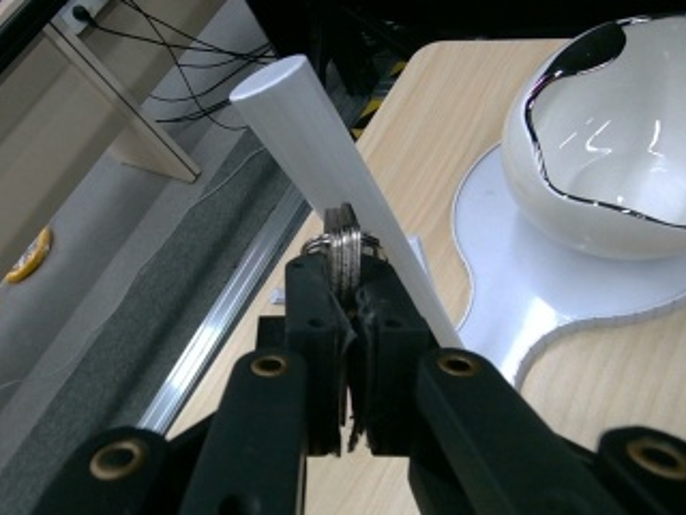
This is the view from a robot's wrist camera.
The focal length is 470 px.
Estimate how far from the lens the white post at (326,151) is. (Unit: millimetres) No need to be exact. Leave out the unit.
134
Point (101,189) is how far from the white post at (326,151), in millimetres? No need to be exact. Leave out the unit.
2073
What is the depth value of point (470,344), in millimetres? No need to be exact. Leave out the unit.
313
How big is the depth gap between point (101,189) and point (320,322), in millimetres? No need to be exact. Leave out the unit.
1828
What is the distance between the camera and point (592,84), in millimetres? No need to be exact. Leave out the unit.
299
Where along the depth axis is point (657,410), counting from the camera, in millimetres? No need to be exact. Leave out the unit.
271
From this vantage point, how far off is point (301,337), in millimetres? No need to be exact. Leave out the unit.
80
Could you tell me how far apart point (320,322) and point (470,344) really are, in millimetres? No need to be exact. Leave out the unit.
249
